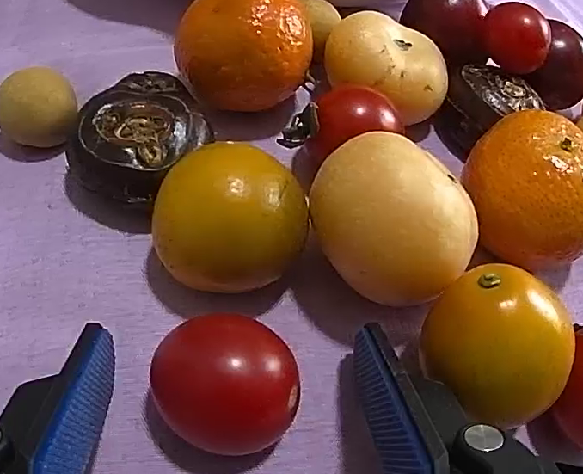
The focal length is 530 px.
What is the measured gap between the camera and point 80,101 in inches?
6.88

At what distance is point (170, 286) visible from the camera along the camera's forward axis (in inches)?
5.43

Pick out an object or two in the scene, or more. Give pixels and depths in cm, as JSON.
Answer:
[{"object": "red tomato", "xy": [223, 382], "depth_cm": 9.7}]

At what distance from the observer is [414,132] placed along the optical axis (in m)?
0.182

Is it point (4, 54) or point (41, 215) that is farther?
point (4, 54)

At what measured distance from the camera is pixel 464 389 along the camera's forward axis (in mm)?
103

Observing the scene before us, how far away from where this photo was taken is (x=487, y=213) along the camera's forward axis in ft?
0.455

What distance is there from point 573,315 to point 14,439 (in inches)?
6.03

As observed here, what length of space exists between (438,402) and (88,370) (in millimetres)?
66

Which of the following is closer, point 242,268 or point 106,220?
point 242,268

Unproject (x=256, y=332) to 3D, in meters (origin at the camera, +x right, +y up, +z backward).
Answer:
(-0.007, -0.019, -0.105)

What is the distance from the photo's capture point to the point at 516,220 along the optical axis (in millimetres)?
133

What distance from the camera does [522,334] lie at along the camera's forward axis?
0.326 feet

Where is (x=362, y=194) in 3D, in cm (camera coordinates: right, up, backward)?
(1.6, 0.9, -11.4)

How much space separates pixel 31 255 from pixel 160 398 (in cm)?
6.5

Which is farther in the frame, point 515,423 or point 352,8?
point 352,8

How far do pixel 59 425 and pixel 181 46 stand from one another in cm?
12.4

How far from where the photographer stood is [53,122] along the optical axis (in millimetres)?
150
